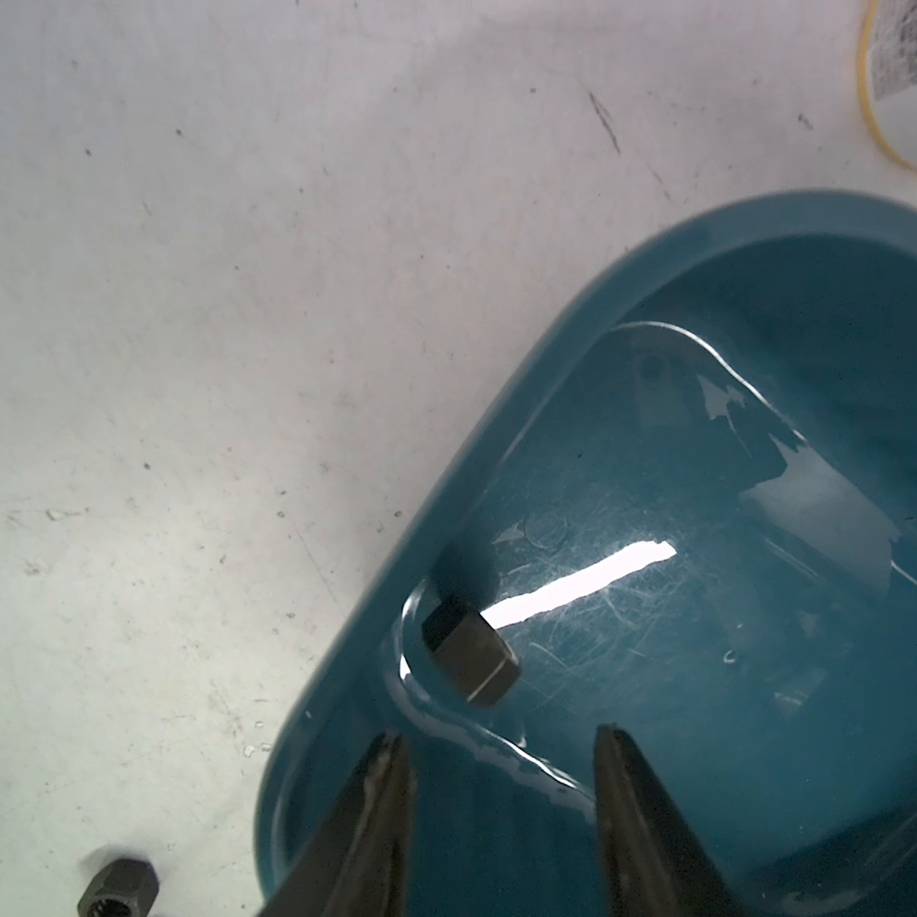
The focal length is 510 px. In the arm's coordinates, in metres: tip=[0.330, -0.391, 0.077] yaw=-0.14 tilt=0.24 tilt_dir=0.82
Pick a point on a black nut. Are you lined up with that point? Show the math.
Black nut: at (123, 886)
Spot straight below the gripper: (461, 629)
Offset right in the image ~ -0.103 m
Offset up in the image ~ -0.084 m
Image right, in the arm's axes = (cos(yaw), sin(yaw)) = (cos(-0.14), sin(-0.14)) = (0.990, -0.140)
Image up, in the arm's axes = (-sin(yaw), cos(yaw)) = (0.140, 0.990)
Move = offset right * image right + offset up * image up = -0.103 * (0.990, -0.140) + (-0.084) * (0.140, 0.990) = (-0.114, -0.069) m
Target = tip + move = (0.330, -0.391) + (-0.114, -0.069) = (0.216, -0.460) m
Length of the move = sqrt((-0.114)**2 + (-0.069)**2) = 0.133 m
Lined up (within 0.02 m)? 0.133 >= 0.02, so no
